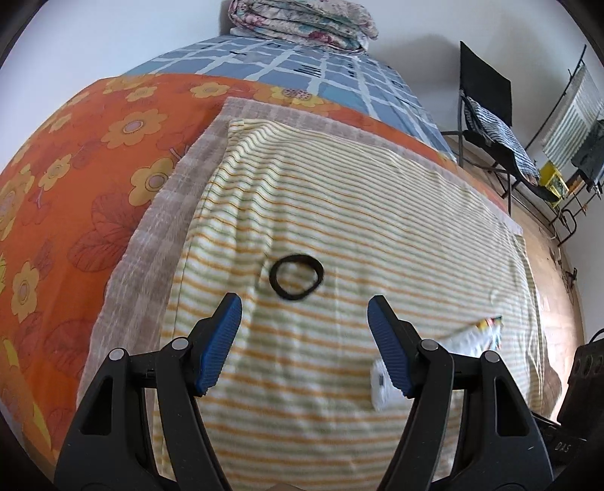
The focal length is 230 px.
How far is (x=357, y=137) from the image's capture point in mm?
298

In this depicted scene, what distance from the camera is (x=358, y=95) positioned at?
1.733ft

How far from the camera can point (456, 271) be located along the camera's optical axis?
0.726ft

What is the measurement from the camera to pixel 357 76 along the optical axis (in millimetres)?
678

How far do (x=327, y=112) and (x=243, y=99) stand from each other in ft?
0.493

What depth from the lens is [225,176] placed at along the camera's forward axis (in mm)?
196

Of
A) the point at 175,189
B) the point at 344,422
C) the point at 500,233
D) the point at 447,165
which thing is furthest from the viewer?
the point at 447,165

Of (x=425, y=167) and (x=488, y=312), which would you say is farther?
(x=425, y=167)

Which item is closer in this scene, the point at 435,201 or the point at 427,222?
the point at 427,222

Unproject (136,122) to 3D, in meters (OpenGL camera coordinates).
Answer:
(-0.241, 0.167, -0.242)

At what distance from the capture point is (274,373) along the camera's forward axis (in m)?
0.129

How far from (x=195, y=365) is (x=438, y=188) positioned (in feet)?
1.170

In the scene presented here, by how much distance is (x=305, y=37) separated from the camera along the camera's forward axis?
0.814 meters

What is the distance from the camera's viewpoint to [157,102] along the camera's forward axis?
27.9cm

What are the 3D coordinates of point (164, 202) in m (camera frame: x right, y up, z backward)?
(-0.122, 0.031, -0.177)

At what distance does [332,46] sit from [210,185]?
3.694 ft

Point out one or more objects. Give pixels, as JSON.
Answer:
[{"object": "black hair tie", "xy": [296, 277]}, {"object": "dark box", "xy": [577, 415]}, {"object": "bed", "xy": [76, 188]}]

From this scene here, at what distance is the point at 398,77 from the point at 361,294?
50.36 inches
